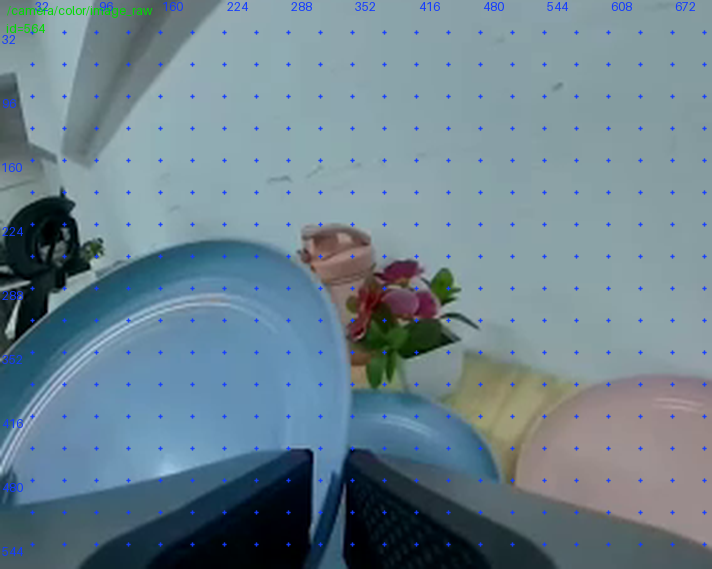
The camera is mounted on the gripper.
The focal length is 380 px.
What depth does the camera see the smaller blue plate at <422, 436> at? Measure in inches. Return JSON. {"value_in": 12.6}
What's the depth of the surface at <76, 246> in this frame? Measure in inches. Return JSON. {"value_in": 27.9}
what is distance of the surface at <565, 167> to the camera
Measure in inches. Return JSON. {"value_in": 12.0}
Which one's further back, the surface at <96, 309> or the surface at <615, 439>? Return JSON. {"value": "surface at <615, 439>"}
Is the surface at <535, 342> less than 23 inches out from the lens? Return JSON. {"value": true}
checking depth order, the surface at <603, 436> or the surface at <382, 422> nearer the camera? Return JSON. {"value": "surface at <603, 436>"}
